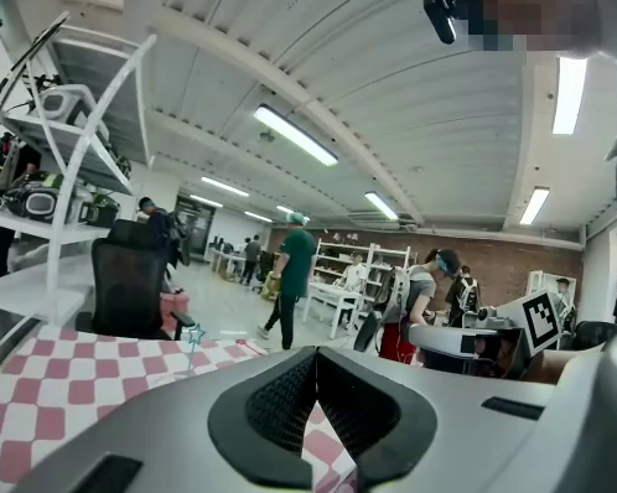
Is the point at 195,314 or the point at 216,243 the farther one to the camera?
the point at 216,243

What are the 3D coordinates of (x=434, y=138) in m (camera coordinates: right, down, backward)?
(1.501, -1.327, -1.823)

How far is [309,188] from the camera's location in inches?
171.20

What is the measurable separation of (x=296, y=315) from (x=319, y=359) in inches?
152.59

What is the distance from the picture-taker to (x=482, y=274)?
3.113 m

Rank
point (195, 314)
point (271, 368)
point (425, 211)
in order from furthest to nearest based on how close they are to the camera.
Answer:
point (425, 211)
point (195, 314)
point (271, 368)

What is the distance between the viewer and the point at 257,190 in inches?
205.53

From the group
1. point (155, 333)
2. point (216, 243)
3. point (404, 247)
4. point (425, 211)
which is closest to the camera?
point (155, 333)

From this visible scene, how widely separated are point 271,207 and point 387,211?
321.8 cm

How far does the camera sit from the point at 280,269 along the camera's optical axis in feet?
6.494

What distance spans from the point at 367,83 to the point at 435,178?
1959 millimetres

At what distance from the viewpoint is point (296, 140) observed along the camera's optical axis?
210.3 centimetres

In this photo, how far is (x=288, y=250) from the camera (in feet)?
6.469

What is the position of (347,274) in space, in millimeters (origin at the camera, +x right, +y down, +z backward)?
(792, 567, -3714)

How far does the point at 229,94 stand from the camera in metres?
1.918

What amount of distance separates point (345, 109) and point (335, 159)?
62.9 cm

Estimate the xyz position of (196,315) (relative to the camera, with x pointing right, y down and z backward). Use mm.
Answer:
(-1633, 986, -2395)

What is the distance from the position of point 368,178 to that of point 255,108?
2.209 meters

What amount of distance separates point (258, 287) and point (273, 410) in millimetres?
5271

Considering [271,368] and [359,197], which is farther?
[359,197]

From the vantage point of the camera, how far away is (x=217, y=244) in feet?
16.404

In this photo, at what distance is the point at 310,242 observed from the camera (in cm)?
202.5

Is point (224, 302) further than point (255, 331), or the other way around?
point (224, 302)
